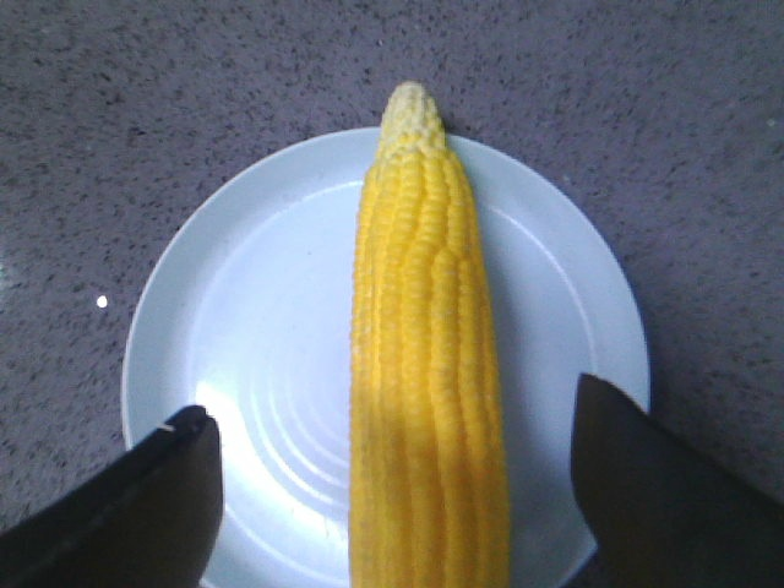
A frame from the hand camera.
Of the corn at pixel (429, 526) and the plate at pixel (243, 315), the fingertips are closer to the corn.
